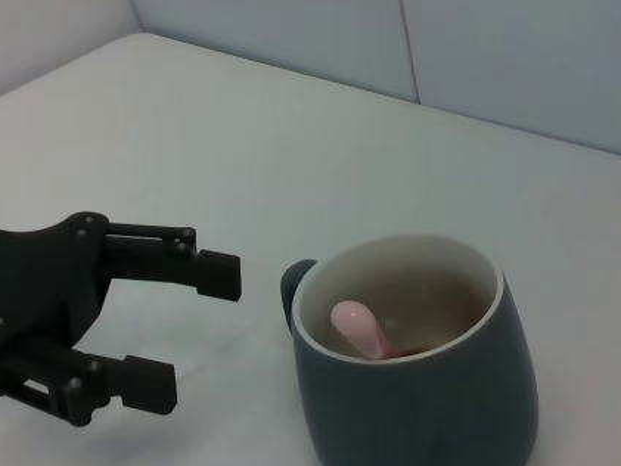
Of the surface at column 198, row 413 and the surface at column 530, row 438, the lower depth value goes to the surface at column 530, row 438.
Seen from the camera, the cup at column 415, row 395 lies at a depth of 30.2 cm.
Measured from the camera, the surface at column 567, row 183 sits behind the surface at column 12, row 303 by 17.8 cm.
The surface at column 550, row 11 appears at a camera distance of 50.3 cm.
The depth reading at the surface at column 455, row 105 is 60.8 cm.
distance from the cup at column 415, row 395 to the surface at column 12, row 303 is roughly 15.4 cm
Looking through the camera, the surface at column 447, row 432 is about 31.2 cm away.
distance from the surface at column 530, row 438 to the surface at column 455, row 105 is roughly 31.2 cm
